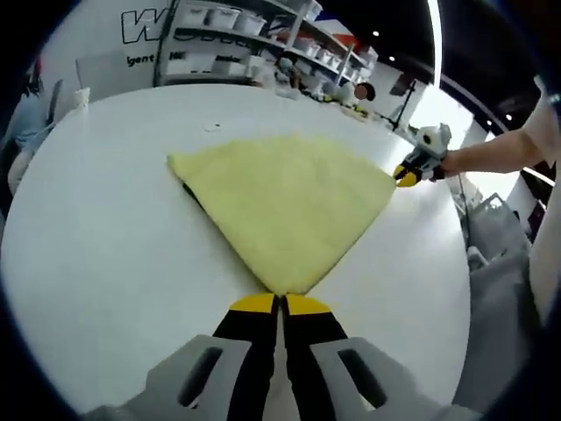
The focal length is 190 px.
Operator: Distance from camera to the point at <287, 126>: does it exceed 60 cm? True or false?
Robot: false
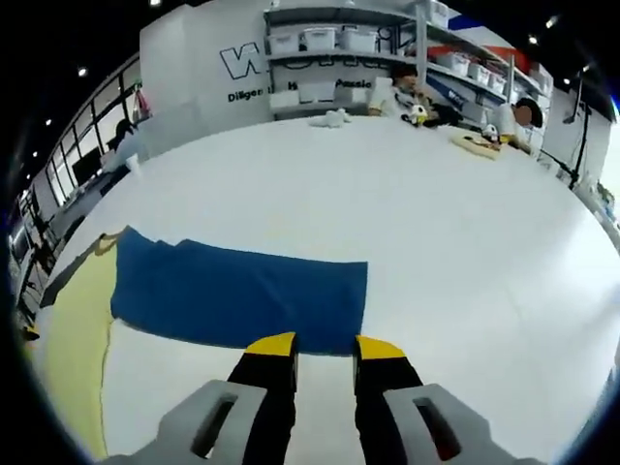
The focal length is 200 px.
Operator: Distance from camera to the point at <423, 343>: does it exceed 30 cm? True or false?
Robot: false
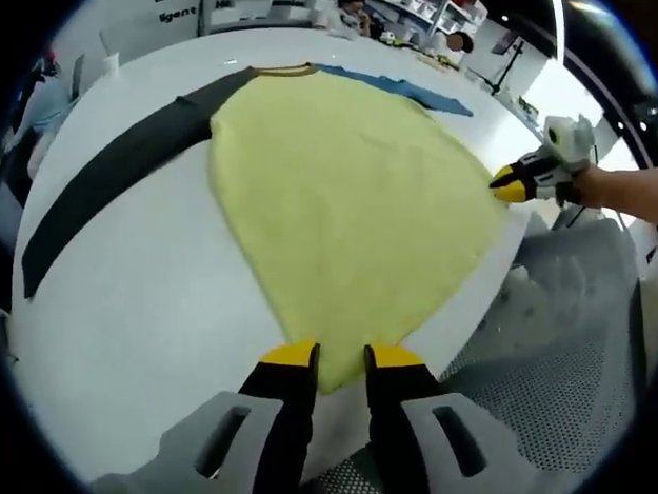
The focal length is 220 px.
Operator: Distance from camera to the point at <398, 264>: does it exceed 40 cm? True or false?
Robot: false
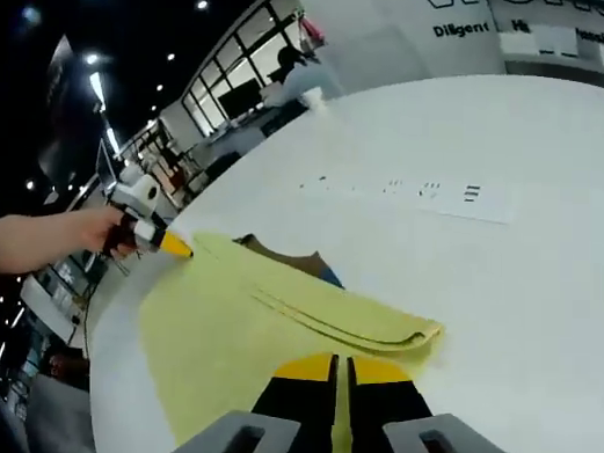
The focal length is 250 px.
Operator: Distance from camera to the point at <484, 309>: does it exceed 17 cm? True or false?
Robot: false
